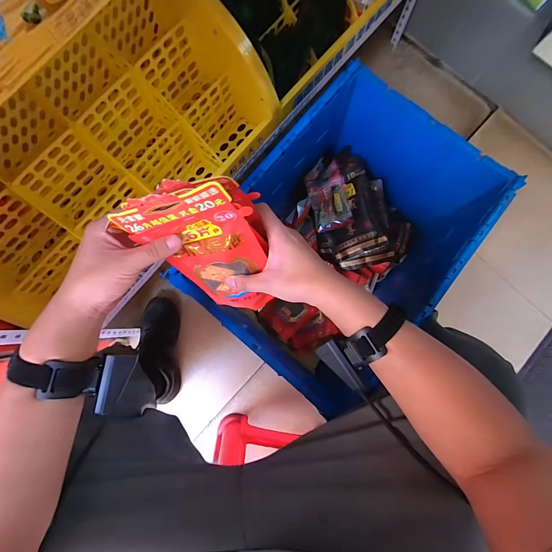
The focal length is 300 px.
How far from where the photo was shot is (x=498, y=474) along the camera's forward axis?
27.8 centimetres

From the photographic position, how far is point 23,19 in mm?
215

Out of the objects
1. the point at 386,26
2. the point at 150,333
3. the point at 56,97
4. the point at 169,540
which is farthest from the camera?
the point at 386,26

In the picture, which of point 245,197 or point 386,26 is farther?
point 386,26

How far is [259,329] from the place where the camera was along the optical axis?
76.0cm

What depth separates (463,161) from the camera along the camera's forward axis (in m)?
0.63

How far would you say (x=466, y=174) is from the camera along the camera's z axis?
2.076ft

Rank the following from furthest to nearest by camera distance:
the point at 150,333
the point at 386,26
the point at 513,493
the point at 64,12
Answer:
the point at 386,26
the point at 150,333
the point at 513,493
the point at 64,12

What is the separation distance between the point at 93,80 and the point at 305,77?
1.480 ft

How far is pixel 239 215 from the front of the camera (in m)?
0.30

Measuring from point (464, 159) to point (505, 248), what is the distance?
0.60m

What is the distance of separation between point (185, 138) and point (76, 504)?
62.9cm

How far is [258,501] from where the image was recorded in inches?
13.76

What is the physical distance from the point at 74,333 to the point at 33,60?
0.773ft

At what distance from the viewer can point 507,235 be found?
3.423 ft

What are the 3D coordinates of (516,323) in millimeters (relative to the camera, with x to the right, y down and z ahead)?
(797, 159, 980)

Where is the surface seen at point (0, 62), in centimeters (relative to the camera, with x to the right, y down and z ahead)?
(-20.6, -15.9, 22.1)

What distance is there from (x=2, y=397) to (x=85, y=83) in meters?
0.61

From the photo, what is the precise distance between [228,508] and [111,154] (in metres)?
0.67

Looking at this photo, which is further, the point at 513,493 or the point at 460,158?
the point at 460,158

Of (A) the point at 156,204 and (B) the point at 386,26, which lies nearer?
(A) the point at 156,204

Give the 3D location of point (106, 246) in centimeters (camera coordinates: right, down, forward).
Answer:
(-17.6, -3.1, 30.7)

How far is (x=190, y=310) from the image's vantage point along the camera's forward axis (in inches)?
34.70
